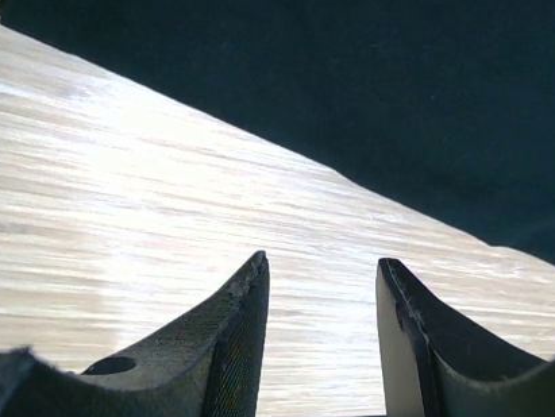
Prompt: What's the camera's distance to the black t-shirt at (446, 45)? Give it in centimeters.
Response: 22.1cm or so.

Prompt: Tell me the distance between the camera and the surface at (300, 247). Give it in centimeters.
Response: 28.3cm.

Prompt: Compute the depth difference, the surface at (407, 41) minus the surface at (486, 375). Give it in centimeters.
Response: Around 15.4cm deeper.

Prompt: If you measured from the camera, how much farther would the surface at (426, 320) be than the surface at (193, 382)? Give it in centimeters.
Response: By about 2.7cm.

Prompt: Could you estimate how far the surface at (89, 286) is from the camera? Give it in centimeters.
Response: Around 26.5cm.

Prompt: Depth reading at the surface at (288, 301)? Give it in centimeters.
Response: The depth is 30.9cm.

